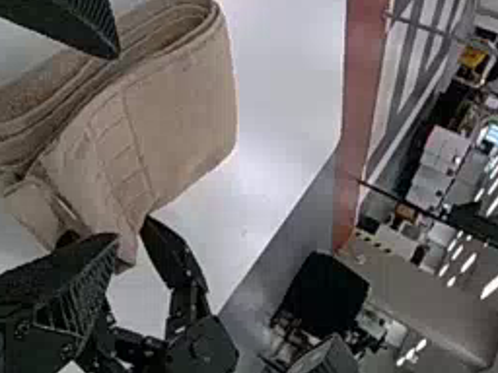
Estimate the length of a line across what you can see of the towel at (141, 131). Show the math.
True size ≈ 19.6 cm
Opposite edges: (10, 208), (233, 78)
Apparent size = √((233 - 10)² + (208 - 78)²) = 258 px
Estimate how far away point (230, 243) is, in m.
0.663
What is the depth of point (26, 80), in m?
0.254
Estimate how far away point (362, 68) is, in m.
3.582
